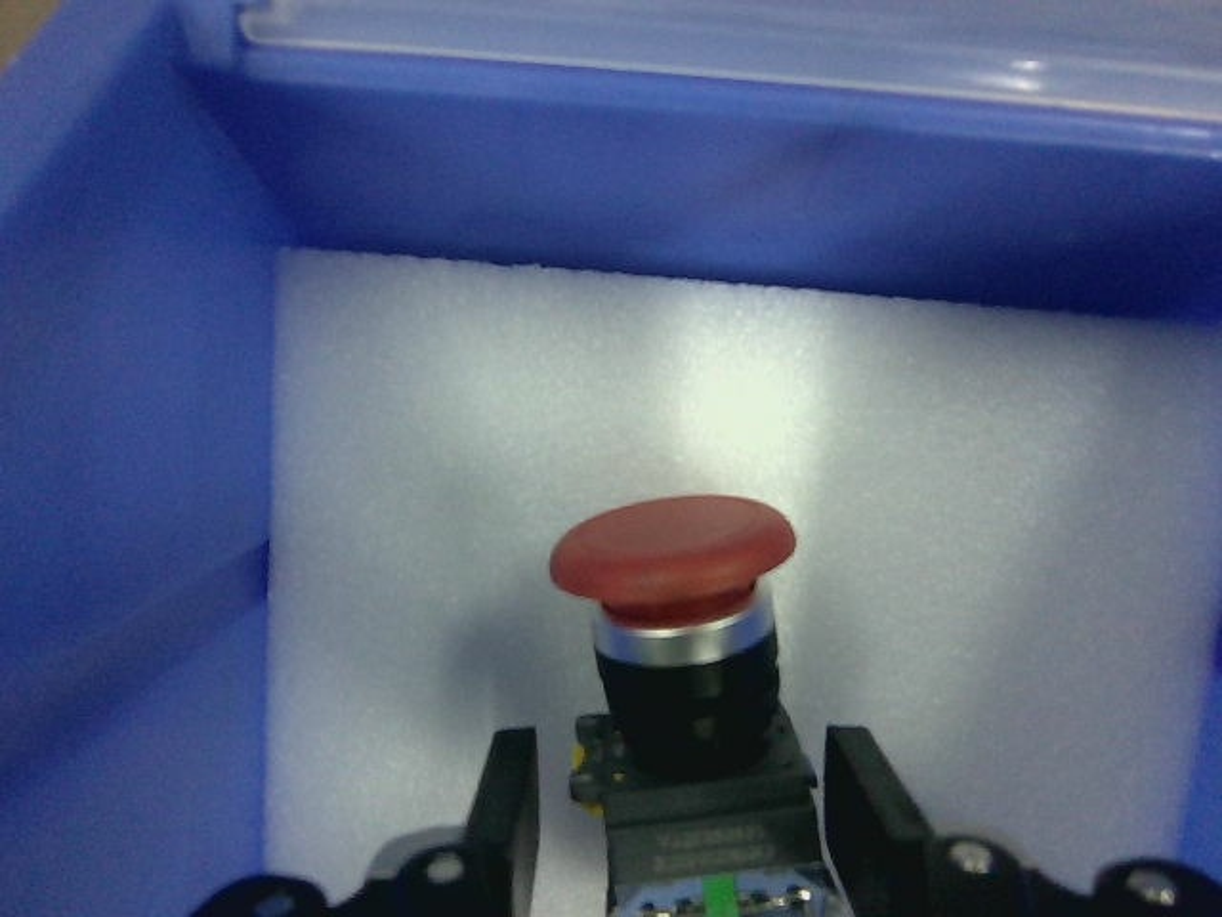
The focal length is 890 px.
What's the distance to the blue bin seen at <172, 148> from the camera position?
around 11.5 centimeters
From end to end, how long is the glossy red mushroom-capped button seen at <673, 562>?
around 3.8 centimeters
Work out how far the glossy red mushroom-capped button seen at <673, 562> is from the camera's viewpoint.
around 13.2 centimeters
